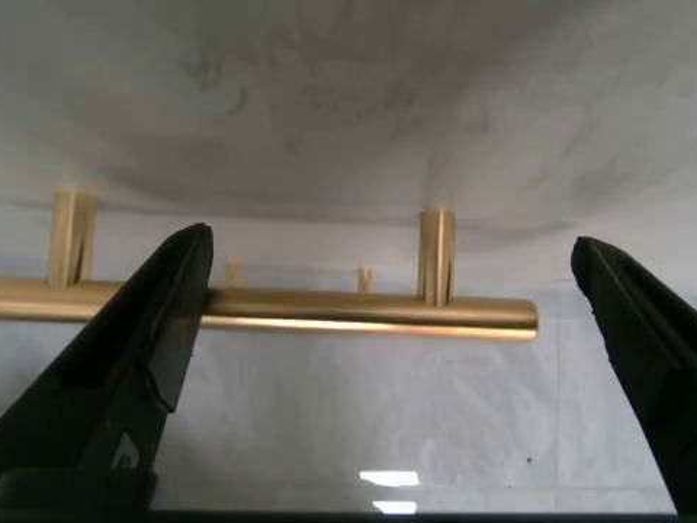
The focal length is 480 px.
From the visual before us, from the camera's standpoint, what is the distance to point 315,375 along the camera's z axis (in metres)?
0.510

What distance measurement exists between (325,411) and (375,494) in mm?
104

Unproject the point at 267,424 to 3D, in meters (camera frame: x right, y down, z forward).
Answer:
(-0.085, 0.174, 0.508)

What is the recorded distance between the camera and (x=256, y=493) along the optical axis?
0.506 metres

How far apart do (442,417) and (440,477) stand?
0.065 m

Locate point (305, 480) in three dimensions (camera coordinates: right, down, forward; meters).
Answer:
(-0.045, 0.233, 0.507)

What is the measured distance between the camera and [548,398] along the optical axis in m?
0.514

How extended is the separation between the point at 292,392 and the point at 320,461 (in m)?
0.079

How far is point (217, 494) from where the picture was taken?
1.657ft

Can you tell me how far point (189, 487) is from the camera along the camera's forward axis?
0.504 m

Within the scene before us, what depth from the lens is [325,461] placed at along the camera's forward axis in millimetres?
509

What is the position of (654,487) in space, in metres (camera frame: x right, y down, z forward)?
(0.340, 0.252, 0.515)

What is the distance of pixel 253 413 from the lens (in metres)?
0.508

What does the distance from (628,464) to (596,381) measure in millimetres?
99

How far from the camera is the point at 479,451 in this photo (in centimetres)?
51.3

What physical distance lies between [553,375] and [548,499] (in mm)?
137

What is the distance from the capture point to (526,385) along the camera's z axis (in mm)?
513

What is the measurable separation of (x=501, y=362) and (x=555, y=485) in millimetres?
150
